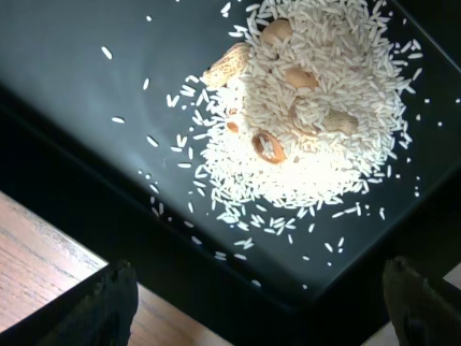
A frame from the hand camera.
### If the gripper moves 3.7cm in the direction it points, is it still short of the black tray at (54, 169), or not? Write 1 for yes and 0 for no.
1

### To grab the black tray at (54, 169), do I steer left or right?
Left.

